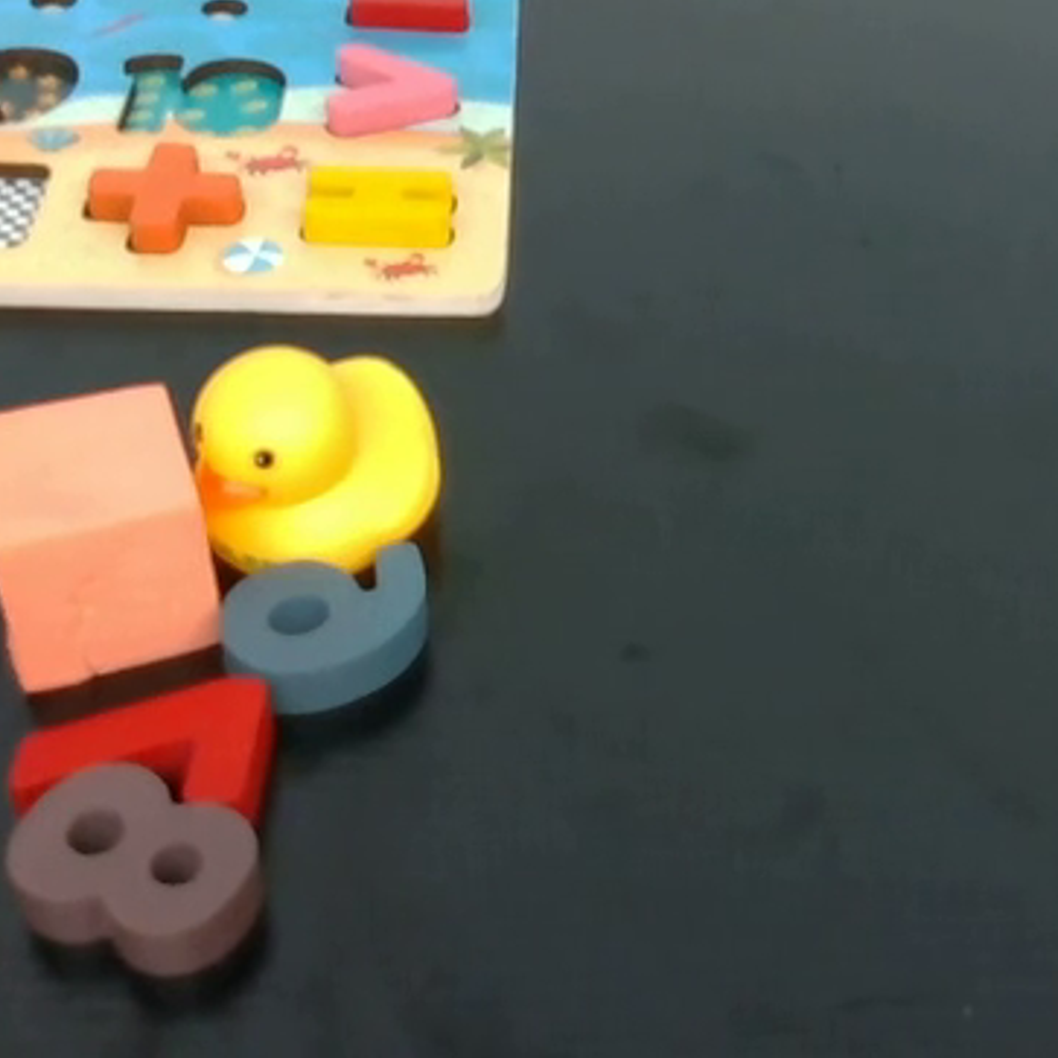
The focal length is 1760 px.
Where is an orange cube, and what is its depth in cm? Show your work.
Position in the image: (85, 529)
Endpoints: (59, 401), (128, 670)
Apparent size = √((128 − 59)² + (670 − 401)²) = 278 px
True size ≈ 4.4 cm
Distance from the camera = focal length × true size ÷ apparent size = 1760 × 4.4 ÷ 278 = 27.9 cm
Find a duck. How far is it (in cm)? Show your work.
Position in the image: (313, 464)
Endpoints: (196, 459), (438, 459)
Apparent size = 438 − 196 = 242 px
True size ≈ 3.9 cm
Distance from the camera = focal length × true size ÷ apparent size = 1760 × 3.9 ÷ 242 = 28.4 cm
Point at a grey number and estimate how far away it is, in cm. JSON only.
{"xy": [324, 625], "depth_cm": 27.3}
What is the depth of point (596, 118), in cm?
41.3
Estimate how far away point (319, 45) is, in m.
0.412
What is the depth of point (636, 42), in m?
0.445
